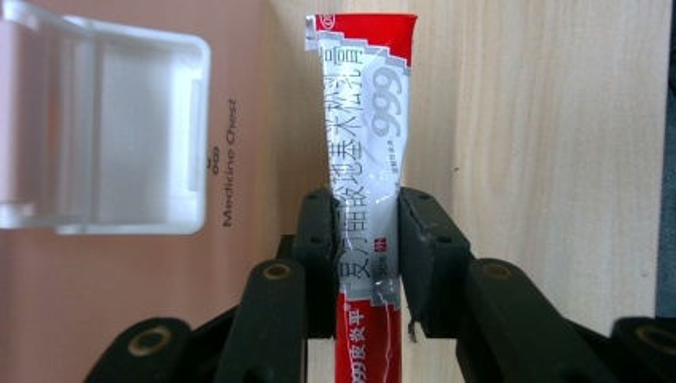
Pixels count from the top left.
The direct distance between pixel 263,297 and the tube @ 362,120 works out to 4.7 centimeters.
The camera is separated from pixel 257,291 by 6.4 centimeters.
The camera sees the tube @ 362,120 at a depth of 8.5 centimeters.
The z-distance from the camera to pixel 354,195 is 8.6 centimeters.
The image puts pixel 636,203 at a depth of 15.0 centimeters.
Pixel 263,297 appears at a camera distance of 6.2 centimeters.
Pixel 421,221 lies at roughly 8.1 centimeters from the camera.
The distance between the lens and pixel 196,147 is 8.1 centimeters.
